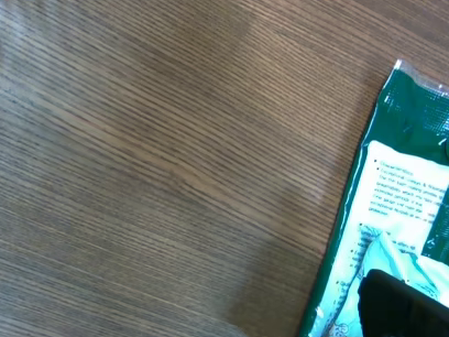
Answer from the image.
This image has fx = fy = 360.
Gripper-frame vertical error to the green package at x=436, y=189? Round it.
You'd move 0.03 m down.

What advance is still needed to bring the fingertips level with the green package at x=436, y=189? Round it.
Looks like 0.10 m.

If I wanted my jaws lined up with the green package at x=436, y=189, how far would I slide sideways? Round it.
0.15 m right, more or less.

